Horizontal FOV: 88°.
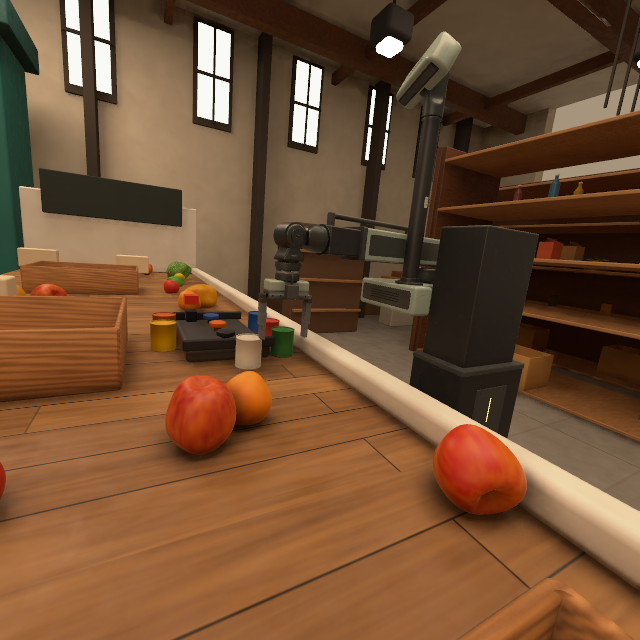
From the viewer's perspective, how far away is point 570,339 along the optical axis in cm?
486.8

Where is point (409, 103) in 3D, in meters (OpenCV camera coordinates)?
(0.284, -0.687, 1.052)

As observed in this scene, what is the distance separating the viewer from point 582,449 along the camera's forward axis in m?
2.369

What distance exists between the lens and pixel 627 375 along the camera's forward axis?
151.09 inches

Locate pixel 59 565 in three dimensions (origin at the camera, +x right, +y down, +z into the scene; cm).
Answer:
(-28.1, 26.5, 35.7)

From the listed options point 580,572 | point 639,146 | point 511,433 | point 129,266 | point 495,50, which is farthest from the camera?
point 495,50

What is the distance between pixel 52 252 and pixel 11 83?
182.1 cm

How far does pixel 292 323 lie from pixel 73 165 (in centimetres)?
480.2

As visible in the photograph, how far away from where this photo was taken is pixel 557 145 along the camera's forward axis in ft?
10.500

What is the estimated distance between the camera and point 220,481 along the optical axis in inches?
19.87

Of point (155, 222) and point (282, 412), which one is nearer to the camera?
point (282, 412)

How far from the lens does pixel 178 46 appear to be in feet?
15.050

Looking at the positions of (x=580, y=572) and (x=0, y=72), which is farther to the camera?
(x=0, y=72)

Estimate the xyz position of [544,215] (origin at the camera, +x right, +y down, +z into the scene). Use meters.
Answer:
(2.576, -1.199, 3.803)

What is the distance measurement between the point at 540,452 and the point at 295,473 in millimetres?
2430

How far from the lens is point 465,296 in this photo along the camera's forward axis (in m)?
0.953

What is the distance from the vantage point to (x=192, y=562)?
0.374 metres

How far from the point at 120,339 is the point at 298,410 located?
43.6 cm

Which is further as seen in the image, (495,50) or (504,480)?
(495,50)

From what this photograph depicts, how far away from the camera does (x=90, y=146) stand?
4108 millimetres

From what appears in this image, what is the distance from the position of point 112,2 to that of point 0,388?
573.0 cm

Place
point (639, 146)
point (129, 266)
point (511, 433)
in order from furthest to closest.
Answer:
1. point (639, 146)
2. point (511, 433)
3. point (129, 266)

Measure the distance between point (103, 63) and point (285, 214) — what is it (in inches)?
119.07
